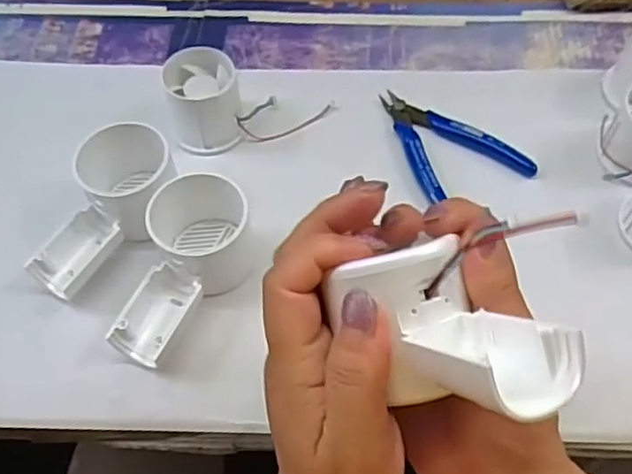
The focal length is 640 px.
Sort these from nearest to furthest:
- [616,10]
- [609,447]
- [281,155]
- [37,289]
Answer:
[609,447]
[37,289]
[281,155]
[616,10]

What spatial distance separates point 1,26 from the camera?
1.829ft

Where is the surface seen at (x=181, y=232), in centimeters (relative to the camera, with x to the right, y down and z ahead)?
(-8.9, -0.2, 42.7)

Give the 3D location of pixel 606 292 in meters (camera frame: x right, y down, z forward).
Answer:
(0.186, 0.036, 0.404)

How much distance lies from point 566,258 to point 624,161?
0.076 metres

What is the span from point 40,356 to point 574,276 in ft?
1.133

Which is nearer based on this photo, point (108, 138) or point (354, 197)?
point (354, 197)

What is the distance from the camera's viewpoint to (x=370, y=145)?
47.4 centimetres

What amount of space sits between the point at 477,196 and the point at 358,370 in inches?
10.15

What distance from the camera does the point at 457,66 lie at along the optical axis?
0.515m

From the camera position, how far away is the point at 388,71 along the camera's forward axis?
0.507m

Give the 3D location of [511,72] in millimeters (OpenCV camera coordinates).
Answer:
(152, -127, 507)

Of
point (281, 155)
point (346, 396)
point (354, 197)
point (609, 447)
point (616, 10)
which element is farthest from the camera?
point (616, 10)

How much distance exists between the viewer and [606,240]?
0.421 meters

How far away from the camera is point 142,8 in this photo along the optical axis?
22.13 inches

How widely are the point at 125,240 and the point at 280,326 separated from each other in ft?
0.711

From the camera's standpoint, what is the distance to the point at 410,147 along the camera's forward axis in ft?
1.515

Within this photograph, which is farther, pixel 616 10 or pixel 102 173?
pixel 616 10

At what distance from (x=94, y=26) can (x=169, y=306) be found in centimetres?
28.6

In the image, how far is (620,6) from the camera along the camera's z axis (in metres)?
0.536

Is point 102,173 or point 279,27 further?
point 279,27

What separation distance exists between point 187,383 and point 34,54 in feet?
1.066

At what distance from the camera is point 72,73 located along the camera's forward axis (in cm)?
51.4
